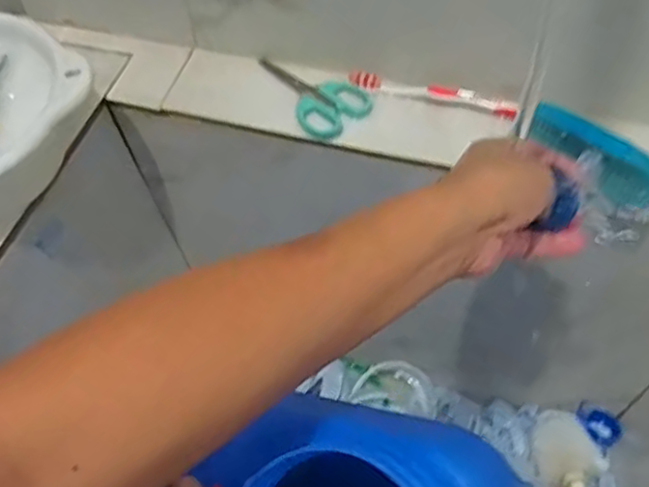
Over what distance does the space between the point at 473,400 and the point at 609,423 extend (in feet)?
0.521

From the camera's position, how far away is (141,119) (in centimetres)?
64.7

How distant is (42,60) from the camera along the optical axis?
540mm

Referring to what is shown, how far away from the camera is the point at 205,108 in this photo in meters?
0.621

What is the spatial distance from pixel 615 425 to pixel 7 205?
68.4 cm

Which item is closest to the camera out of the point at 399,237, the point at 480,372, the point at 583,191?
the point at 399,237

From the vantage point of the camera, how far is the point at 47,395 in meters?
0.212

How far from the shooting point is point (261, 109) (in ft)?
1.995

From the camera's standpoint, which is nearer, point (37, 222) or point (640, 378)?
point (37, 222)

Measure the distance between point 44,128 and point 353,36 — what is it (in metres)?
0.272

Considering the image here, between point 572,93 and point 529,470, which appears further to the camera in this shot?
point 529,470

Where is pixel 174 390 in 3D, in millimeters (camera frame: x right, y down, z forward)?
(-53, 52, 234)

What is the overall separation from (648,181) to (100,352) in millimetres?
424

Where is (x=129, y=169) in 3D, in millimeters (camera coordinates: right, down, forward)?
(-199, -75, 683)

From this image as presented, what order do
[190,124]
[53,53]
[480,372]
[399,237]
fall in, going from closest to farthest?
[399,237], [53,53], [190,124], [480,372]

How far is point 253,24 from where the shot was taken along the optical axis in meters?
0.607

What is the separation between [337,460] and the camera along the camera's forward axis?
651mm

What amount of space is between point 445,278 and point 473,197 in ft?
0.138

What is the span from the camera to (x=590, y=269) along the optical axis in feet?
1.973

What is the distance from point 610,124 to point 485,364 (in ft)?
1.193

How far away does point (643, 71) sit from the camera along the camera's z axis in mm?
524

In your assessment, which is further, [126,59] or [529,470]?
[529,470]

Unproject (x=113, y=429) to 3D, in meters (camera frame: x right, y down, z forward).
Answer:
(-0.070, 0.062, 0.221)
